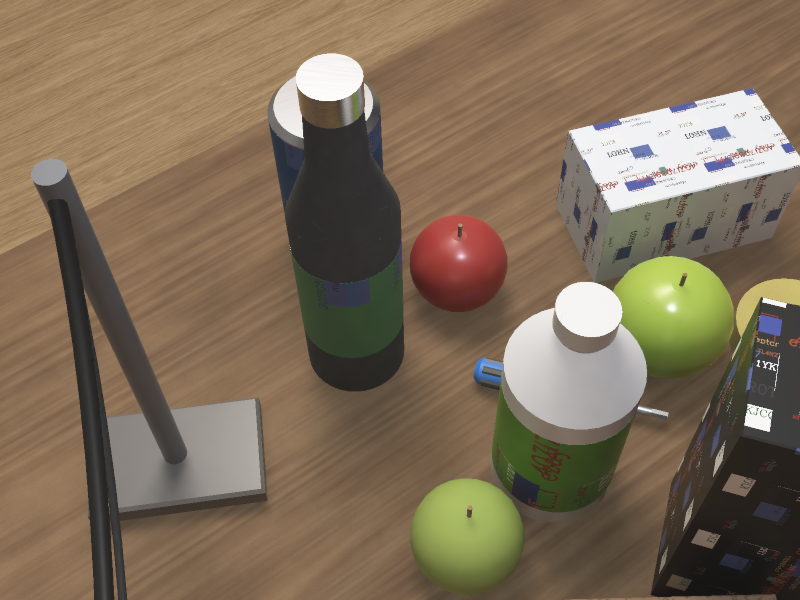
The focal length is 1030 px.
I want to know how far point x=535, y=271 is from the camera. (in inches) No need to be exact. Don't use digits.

Twenty-seven inches.

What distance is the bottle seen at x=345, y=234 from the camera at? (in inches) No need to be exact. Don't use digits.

Twenty inches.

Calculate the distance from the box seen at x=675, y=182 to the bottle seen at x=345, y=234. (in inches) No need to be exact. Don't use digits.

Nine inches.

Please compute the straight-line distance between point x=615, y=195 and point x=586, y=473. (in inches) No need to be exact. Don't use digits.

Seven inches.

